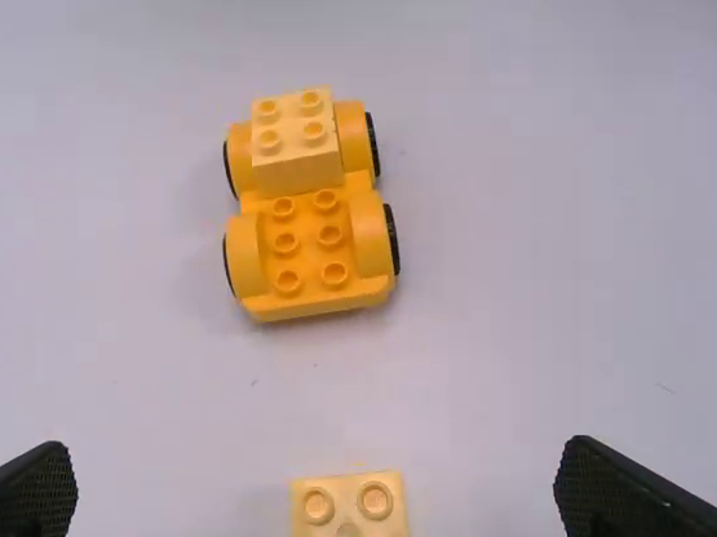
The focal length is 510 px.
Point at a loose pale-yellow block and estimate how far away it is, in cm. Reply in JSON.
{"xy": [349, 533], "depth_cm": 13.3}
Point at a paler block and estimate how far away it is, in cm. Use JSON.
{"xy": [297, 164], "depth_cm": 17.7}
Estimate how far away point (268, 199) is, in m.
0.19
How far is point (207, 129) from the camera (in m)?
0.25
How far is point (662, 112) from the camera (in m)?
0.21
